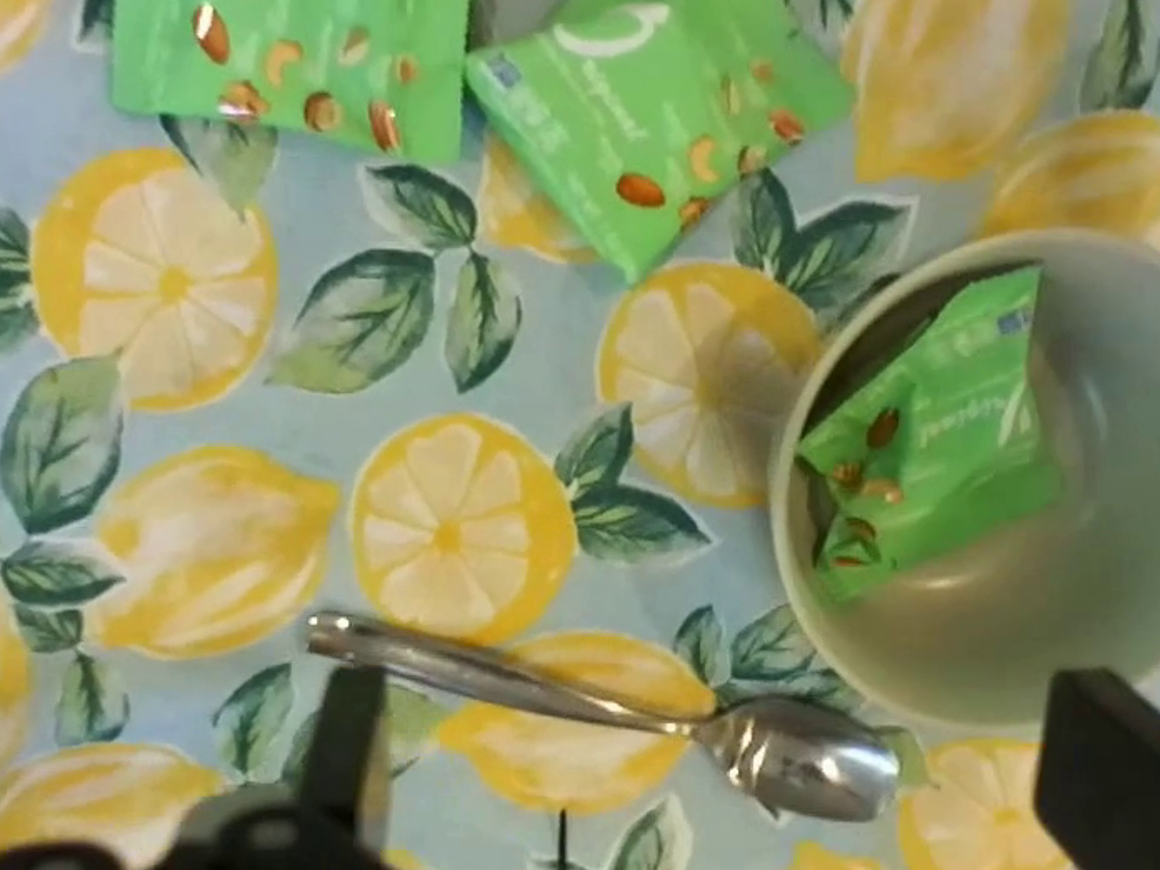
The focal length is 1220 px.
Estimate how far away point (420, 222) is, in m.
0.376
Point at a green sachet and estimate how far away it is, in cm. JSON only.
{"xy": [667, 84], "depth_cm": 35.1}
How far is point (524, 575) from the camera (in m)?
0.408
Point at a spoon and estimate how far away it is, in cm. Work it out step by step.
Pixel: (794, 750)
Endpoints: (309, 618), (896, 786)
Span in pixels = √((896 - 309)² + (786 - 618)²) = 611 px
Real span ≈ 20.5 cm
Depth = focal length · real span / span in pixels = 1220 · 20.5 / 611 = 40.9 cm
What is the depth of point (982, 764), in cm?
44.0
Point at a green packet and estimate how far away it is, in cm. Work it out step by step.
Pixel: (320, 50)
Endpoints: (112, 65), (462, 65)
Span in pixels = 462 - 112 = 350 px
Real span ≈ 10.1 cm
Depth = focal length · real span / span in pixels = 1220 · 10.1 / 350 = 35.2 cm
